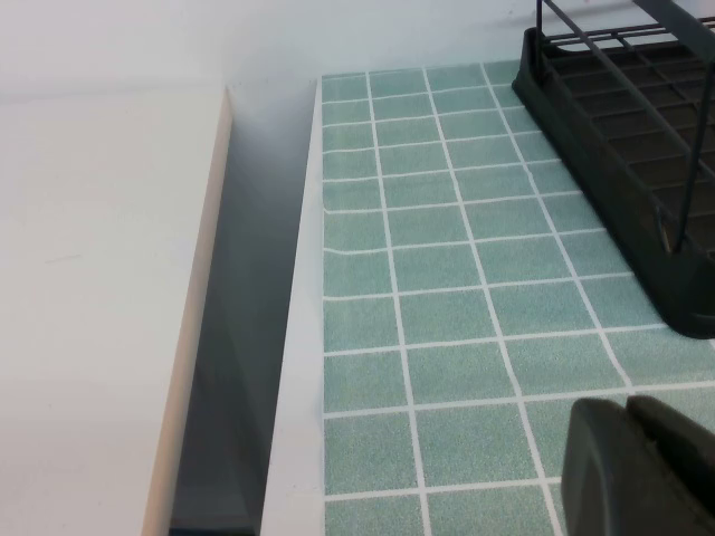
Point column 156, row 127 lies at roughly 635 millimetres from the camera.
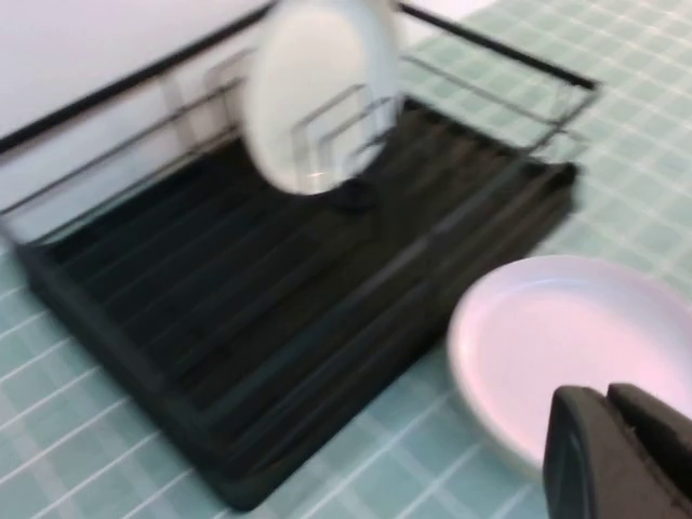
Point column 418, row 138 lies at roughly 677 millimetres from the camera.
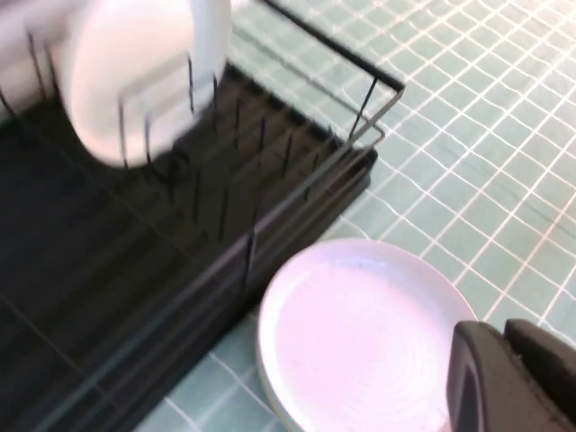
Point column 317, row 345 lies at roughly 436 millimetres from the camera.
